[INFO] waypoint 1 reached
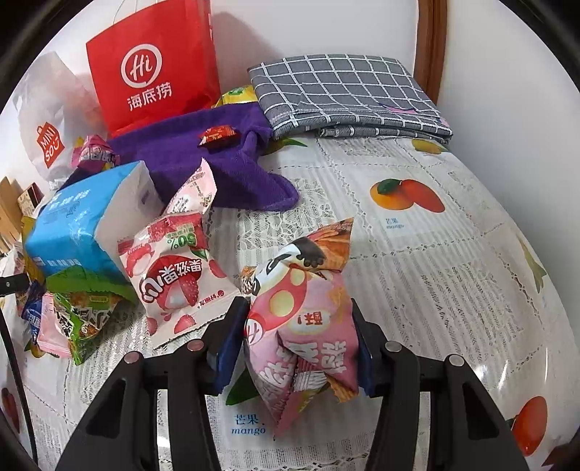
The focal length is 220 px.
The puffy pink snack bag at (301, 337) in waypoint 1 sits 3.0 inches from the camera.
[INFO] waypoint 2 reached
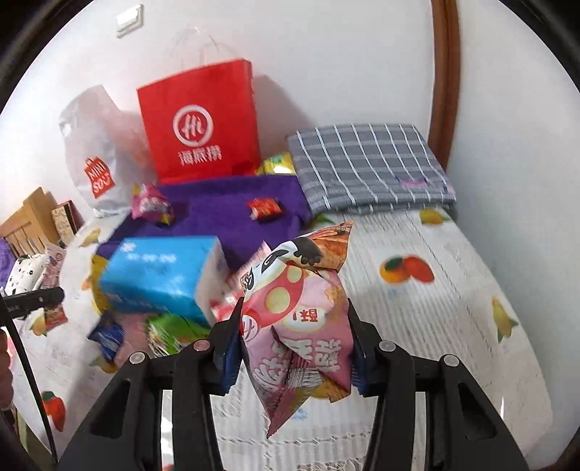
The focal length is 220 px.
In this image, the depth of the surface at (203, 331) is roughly 7.5 inches.
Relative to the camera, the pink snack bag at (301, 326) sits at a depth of 3.1 inches.
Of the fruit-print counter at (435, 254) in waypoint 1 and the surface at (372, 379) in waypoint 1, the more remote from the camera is the fruit-print counter at (435, 254) in waypoint 1.
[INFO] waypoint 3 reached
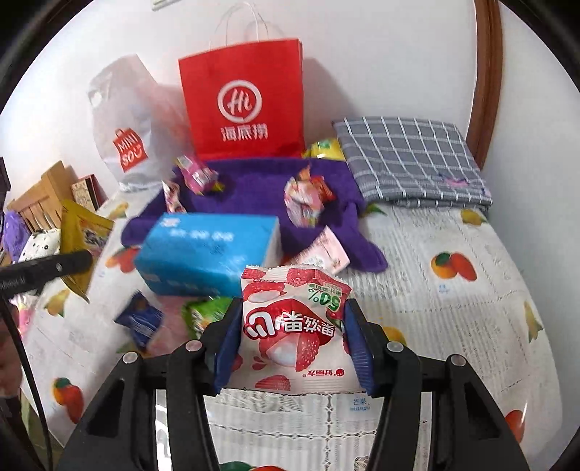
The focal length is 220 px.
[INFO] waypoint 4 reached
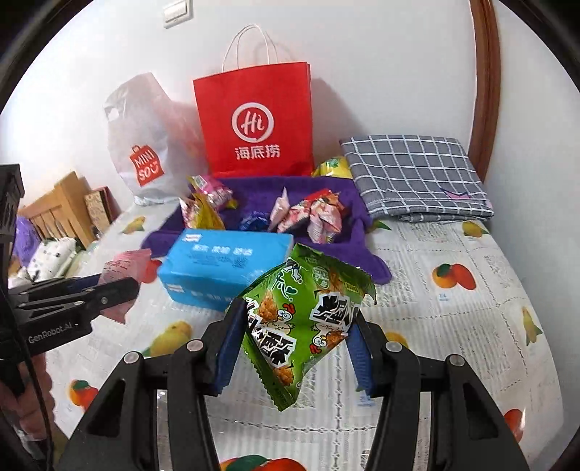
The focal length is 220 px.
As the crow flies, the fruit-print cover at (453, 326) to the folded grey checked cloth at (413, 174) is 13.0 inches.
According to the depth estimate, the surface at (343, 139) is 18.3 inches from the camera.
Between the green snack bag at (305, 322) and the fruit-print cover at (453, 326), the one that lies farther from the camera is the fruit-print cover.
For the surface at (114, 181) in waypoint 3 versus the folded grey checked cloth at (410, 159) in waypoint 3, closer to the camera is the folded grey checked cloth at (410, 159) in waypoint 3.
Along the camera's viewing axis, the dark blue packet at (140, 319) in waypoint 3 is 7.5 inches out.
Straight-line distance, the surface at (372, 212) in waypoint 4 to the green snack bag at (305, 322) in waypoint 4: 12.2 inches.
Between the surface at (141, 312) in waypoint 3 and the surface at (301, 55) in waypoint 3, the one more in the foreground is the surface at (141, 312) in waypoint 3.
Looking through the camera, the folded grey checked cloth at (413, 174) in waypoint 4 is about 16.3 inches away.
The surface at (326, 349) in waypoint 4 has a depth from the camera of 3.6 inches.
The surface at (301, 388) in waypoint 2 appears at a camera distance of 3.0 inches.
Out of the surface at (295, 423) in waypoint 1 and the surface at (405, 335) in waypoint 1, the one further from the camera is the surface at (405, 335) in waypoint 1.
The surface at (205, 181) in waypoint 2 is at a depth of 16.6 inches.
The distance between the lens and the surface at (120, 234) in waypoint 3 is 11.5 inches.
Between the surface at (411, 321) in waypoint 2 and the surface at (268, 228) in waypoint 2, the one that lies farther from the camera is the surface at (268, 228) in waypoint 2.
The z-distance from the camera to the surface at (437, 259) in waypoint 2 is 11.1 inches.
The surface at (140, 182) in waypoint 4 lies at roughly 17.1 inches from the camera.
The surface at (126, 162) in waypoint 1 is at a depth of 10.5 inches.
